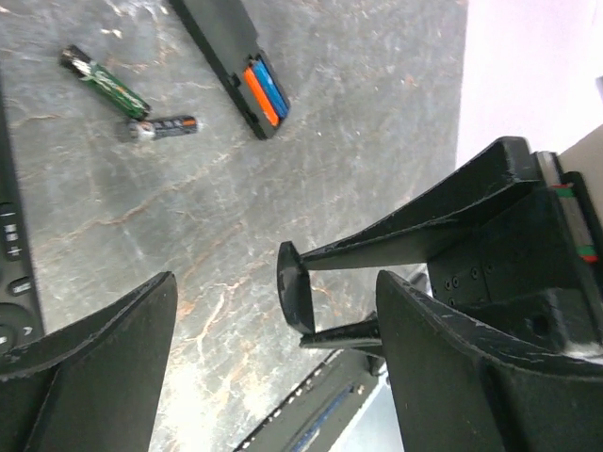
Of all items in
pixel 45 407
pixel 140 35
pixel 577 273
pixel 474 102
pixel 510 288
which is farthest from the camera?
pixel 474 102

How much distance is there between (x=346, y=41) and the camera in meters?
0.354

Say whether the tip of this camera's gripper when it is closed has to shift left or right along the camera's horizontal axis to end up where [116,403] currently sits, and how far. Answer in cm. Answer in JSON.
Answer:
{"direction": "left", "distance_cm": 3.2}

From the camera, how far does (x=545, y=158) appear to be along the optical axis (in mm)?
163

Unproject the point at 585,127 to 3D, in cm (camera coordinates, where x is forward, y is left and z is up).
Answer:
(65.4, -44.2, 15.4)

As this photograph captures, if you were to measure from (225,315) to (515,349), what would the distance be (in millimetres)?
220

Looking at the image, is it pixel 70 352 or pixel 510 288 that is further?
pixel 510 288

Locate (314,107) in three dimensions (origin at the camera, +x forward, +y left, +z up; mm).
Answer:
(328, -10, 95)

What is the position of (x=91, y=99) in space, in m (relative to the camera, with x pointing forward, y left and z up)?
(0.176, 0.094, 0.057)

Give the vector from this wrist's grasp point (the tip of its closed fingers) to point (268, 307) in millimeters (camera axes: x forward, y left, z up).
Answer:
(167, 16, -44)

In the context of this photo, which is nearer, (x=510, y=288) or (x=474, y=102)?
(x=510, y=288)

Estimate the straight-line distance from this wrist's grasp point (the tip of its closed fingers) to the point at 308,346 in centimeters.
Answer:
7.2

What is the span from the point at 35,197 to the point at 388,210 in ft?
1.301

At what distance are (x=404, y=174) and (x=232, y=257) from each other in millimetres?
320

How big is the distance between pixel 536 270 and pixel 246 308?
0.628 ft

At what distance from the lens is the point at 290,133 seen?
30.6 centimetres

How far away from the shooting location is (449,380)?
0.085 m

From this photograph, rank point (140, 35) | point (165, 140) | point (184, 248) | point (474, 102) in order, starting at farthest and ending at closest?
point (474, 102), point (184, 248), point (165, 140), point (140, 35)

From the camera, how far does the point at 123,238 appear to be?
201 mm

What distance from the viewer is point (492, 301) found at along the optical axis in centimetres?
18.2

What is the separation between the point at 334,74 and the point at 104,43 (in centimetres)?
21.2

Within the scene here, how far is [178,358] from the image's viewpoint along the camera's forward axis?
0.244 metres

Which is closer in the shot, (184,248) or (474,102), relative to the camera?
(184,248)

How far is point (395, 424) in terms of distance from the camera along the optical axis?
0.650m

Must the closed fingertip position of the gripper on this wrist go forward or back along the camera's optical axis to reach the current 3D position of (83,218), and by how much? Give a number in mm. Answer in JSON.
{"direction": "forward", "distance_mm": 33}

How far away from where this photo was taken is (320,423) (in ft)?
1.373

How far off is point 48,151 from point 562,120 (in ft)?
2.412
